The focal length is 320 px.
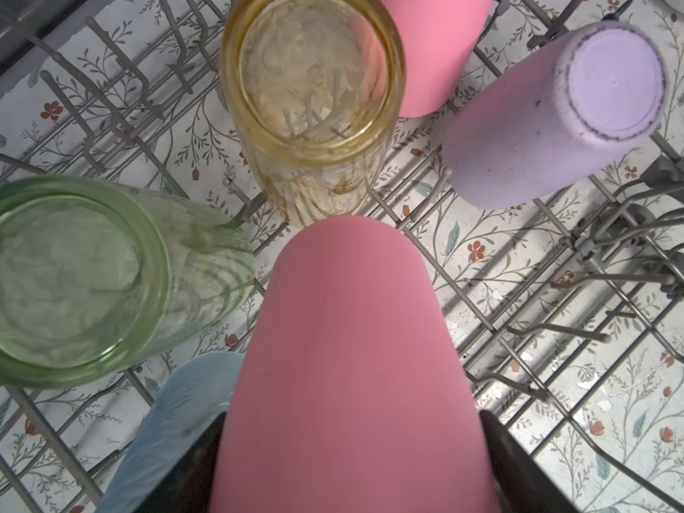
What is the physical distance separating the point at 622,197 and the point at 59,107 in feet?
1.67

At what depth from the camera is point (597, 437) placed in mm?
261

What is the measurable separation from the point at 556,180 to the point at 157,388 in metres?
0.32

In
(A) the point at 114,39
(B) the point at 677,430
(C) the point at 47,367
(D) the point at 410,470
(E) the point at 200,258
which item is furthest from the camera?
(A) the point at 114,39

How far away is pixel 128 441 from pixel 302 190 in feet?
0.91

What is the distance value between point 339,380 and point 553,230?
277 millimetres

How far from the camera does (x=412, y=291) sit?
98 mm

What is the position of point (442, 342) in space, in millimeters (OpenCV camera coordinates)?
(28, 22, 89)

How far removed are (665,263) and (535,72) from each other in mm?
204

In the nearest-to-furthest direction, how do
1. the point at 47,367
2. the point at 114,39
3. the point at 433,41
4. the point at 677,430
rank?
1. the point at 47,367
2. the point at 433,41
3. the point at 677,430
4. the point at 114,39

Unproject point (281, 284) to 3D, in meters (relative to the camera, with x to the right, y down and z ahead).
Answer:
(-0.019, 0.008, 0.104)

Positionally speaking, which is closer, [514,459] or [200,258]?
[514,459]

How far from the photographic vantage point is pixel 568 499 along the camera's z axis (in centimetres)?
6.3

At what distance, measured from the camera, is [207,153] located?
0.29m

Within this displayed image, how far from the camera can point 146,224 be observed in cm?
10.5

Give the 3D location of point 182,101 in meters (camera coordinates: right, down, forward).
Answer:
(-0.143, -0.131, 0.291)

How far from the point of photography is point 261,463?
65 millimetres

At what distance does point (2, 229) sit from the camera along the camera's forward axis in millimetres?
96

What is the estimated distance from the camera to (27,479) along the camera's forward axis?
280mm

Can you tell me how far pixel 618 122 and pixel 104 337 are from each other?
0.677 ft

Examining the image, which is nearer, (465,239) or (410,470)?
(410,470)

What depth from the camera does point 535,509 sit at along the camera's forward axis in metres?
0.07

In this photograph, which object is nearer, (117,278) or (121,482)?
(117,278)
